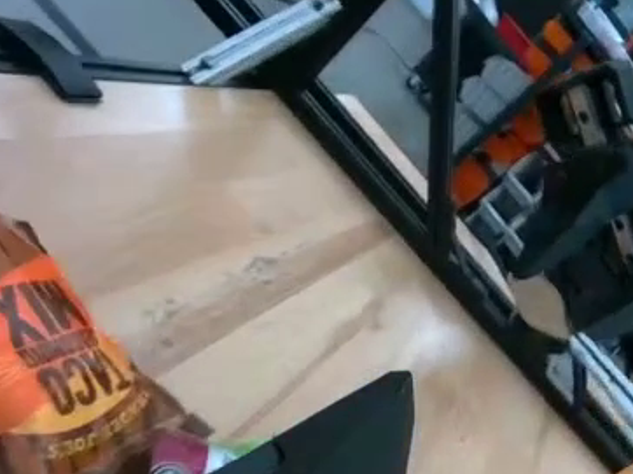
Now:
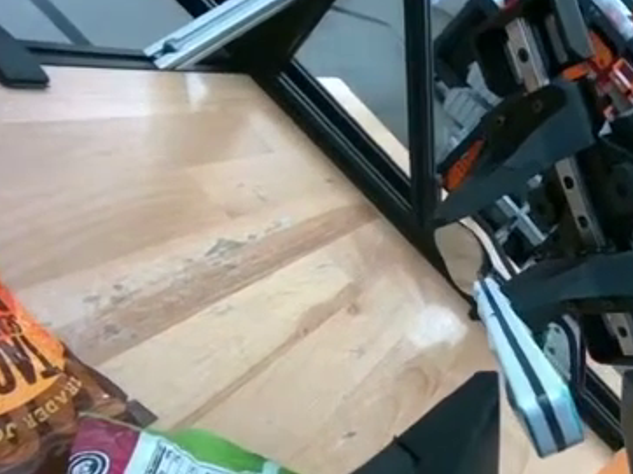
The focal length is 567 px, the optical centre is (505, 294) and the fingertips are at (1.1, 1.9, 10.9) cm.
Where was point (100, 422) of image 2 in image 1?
[175, 434]
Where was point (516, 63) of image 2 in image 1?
[575, 122]
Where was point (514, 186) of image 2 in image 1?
[583, 237]
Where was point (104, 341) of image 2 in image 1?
[160, 354]
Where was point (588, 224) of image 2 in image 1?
out of view
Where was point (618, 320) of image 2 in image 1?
out of view
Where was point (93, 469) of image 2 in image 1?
out of view
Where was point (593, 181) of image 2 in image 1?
out of view
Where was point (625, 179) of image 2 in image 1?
out of view
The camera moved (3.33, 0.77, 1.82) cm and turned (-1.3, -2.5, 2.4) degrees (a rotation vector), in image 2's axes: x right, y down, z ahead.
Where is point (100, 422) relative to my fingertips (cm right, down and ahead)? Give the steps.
Match in image 1: (175, 434)
Lens distortion: small
With the camera's turn undone = (175, 434) rotated by (1.3, 2.5, -2.4) degrees = (215, 430)
Parallax in x = 215 - 100 = 115 px
Pixels from centre = 215 - 505 = -290 px
Depth = (focal length · move right - pixels from centre · move ahead) / parallax = (567 · 3.33 - (-290) · 1.82) / 115 = (1888.11 - (-527.8)) / 115 = 2415.91 / 115 = 21.0 cm
Right of the camera ≈ -15.2 cm
Down from the camera ≈ 4.8 cm
Offset = (right, down, depth) - fingertips = (-15.2, 4.8, 21.0) - (1.1, 1.9, 10.9) = (-16.3, 2.9, 10.1) cm
Would the fingertips close on that exact spot? no
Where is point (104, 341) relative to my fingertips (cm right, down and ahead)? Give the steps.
Match in image 1: (160, 354)
Lens distortion: small
With the camera's turn undone = (160, 354) rotated by (1.3, 2.5, -2.4) degrees = (196, 353)
Parallax in x = 196 - 104 = 92 px
Pixels from centre = 196 - 505 = -309 px
Depth = (focal length · move right - pixels from centre · move ahead) / parallax = (567 · 3.33 - (-309) · 1.82) / 92 = (1888.11 - (-562.38)) / 92 = 2450.49 / 92 = 26.6 cm
Right of the camera ≈ -19.1 cm
Down from the camera ≈ 2.3 cm
Offset = (right, down, depth) - fingertips = (-19.1, 2.3, 26.6) - (1.1, 1.9, 10.9) = (-20.2, 0.4, 15.7) cm
Would the fingertips close on that exact spot? no
